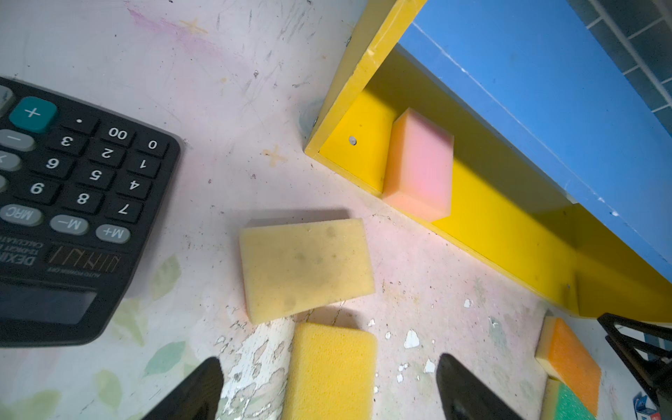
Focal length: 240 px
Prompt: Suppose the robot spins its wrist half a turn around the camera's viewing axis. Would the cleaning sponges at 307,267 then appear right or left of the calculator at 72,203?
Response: left

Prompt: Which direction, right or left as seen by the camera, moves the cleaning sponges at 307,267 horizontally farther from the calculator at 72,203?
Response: right

